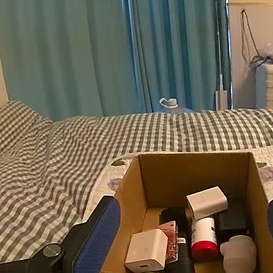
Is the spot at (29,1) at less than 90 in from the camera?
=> Yes
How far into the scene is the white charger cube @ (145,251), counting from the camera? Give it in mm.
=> 293 mm
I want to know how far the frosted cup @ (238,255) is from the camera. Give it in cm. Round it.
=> 26 cm
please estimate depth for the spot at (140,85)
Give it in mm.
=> 2438 mm
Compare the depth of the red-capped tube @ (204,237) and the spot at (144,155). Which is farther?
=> The spot at (144,155)
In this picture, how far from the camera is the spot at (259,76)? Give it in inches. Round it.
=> 72 in
